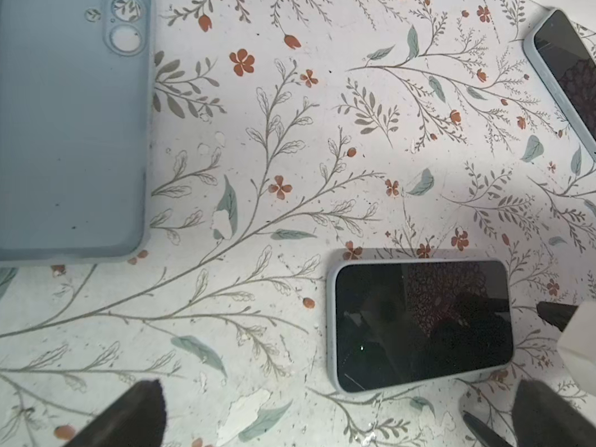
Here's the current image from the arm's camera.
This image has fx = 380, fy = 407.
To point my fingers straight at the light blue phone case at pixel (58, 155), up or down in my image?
up
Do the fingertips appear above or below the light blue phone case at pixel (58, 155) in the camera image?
below
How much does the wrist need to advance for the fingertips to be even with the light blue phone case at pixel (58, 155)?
~0.115 m
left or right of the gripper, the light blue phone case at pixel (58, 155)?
left
